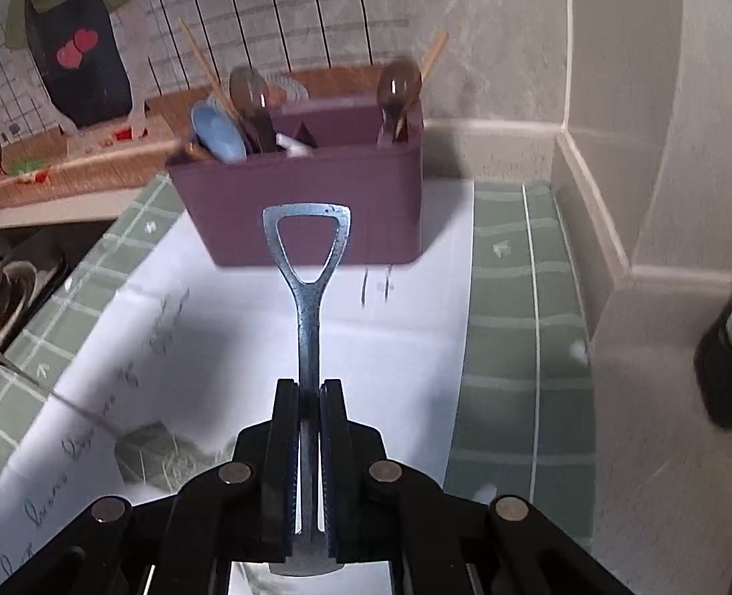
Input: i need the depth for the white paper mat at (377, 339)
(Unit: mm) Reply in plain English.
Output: In camera coordinates, the white paper mat at (377, 339) has a depth of 274 mm.
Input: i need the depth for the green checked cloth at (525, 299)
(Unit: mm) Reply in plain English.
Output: In camera coordinates, the green checked cloth at (525, 299) has a depth of 277 mm.
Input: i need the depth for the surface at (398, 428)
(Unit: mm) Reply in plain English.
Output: In camera coordinates, the surface at (398, 428) has a depth of 228 mm.
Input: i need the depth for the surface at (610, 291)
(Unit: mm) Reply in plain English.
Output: In camera coordinates, the surface at (610, 291) has a depth of 223 mm.
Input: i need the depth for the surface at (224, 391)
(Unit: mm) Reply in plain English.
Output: In camera coordinates, the surface at (224, 391) has a depth of 255 mm.
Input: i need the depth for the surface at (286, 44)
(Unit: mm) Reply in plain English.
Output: In camera coordinates, the surface at (286, 44) has a depth of 335 mm.
